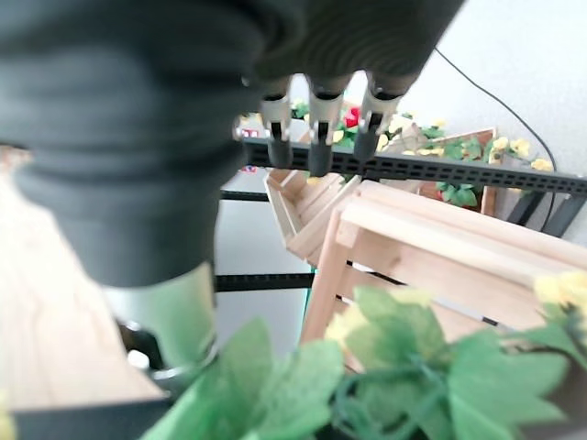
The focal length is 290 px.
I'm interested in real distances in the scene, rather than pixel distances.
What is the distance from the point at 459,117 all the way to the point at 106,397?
3.899 ft

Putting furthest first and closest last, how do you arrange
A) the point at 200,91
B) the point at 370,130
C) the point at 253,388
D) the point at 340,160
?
the point at 340,160
the point at 370,130
the point at 253,388
the point at 200,91

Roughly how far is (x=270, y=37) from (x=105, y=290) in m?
0.071

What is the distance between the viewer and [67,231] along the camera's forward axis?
64 millimetres

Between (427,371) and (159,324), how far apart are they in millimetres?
85

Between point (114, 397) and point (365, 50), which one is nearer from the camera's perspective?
point (365, 50)

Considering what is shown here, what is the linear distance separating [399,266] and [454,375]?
1.073 feet

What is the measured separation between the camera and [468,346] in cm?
10.0

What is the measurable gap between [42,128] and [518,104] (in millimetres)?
1068

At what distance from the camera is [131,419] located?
9.8 cm

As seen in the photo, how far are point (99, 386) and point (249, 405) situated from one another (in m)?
0.055

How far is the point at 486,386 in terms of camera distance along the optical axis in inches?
3.54

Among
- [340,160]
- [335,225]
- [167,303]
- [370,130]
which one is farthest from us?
[340,160]

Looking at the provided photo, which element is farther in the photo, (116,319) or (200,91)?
(116,319)

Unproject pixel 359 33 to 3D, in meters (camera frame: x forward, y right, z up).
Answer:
(0.073, 0.020, 0.051)

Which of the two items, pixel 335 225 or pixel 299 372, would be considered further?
pixel 335 225

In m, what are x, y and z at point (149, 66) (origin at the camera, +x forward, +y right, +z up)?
(0.045, -0.020, 0.026)

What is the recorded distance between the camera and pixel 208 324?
0.092 meters

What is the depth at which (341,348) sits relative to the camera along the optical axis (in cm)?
10.4

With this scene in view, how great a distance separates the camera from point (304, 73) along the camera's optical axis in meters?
0.089

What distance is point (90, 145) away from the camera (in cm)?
5.1

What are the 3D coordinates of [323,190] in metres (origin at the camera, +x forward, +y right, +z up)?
(0.934, 0.143, 0.144)

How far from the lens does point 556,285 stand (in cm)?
15.3
